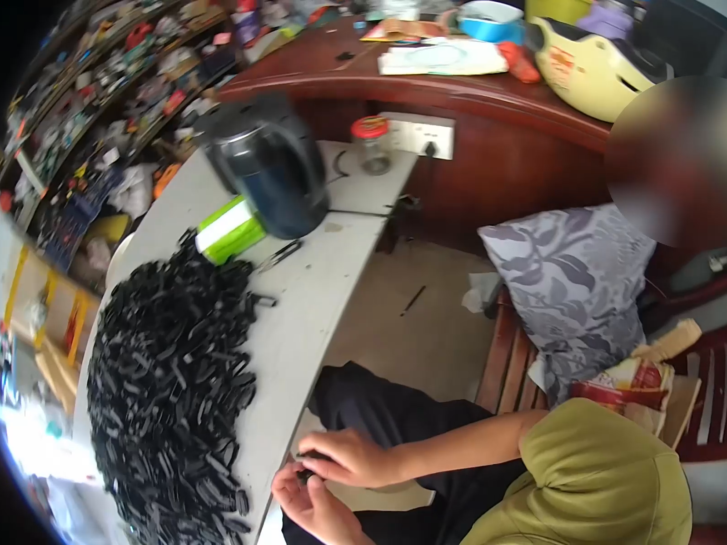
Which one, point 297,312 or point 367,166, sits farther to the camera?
point 367,166

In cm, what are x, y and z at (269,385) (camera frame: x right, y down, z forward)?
(-15.4, 17.7, 40.3)

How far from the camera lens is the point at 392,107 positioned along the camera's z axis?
0.538 metres

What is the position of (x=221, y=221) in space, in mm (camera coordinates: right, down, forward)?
(-278, -96, 486)

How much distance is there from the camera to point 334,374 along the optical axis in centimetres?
47.0

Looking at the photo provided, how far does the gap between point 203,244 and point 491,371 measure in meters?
0.671

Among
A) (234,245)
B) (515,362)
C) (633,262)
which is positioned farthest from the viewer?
(515,362)

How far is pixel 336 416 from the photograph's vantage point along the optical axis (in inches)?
16.44

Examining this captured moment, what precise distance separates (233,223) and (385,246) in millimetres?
717

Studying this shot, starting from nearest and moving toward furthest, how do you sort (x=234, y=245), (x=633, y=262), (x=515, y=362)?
(x=633, y=262) < (x=234, y=245) < (x=515, y=362)

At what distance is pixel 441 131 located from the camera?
1.717ft

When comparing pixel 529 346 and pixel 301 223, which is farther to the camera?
pixel 529 346

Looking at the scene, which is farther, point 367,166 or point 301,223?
point 367,166

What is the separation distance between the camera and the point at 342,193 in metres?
0.564

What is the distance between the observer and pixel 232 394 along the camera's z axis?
0.385 m

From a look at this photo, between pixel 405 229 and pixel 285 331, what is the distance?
790 mm

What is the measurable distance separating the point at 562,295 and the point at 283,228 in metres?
0.525

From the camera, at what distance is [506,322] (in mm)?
605

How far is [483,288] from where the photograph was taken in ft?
3.199

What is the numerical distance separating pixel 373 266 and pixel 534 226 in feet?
2.442

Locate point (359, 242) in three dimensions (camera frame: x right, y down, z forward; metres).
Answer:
(-0.007, -0.053, 0.497)

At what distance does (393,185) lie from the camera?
1.805 feet

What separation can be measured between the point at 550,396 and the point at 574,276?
0.320 metres
